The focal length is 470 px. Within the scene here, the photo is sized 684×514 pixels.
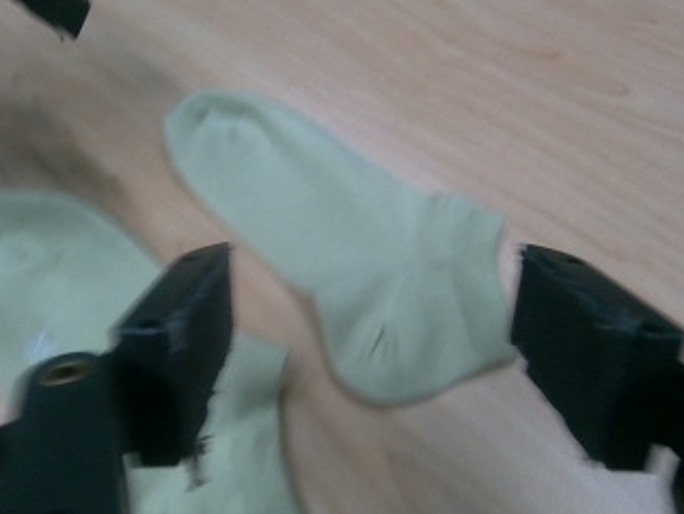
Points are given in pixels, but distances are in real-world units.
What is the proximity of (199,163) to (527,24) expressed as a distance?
0.207m

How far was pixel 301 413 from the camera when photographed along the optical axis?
17.5 centimetres

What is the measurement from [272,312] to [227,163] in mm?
85

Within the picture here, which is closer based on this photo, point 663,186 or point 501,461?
point 501,461

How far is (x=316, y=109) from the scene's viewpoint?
9.84 inches

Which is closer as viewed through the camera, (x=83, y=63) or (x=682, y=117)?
(x=682, y=117)

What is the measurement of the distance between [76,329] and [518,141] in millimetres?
222

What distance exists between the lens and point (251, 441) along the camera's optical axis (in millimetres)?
170

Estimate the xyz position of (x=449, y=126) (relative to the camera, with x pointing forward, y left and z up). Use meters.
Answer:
(0.242, -0.055, 0.067)

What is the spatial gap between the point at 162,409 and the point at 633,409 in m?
0.069

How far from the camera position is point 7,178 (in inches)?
9.19

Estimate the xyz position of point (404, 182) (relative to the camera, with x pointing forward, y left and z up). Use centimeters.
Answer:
(22.5, -3.0, 3.5)

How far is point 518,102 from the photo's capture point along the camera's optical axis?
0.817 ft

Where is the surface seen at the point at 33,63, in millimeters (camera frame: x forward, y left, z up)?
(276, 187, 117)

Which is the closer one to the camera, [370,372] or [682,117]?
[370,372]

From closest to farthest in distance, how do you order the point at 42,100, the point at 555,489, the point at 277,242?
the point at 555,489 < the point at 277,242 < the point at 42,100

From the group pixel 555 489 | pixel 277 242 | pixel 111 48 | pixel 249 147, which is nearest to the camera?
pixel 555 489

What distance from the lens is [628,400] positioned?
70mm

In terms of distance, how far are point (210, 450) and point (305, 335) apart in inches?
2.15

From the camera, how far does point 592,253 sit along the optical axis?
204 mm

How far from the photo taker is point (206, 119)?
24.9 centimetres

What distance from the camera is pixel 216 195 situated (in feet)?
0.736

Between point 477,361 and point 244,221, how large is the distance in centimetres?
11.8
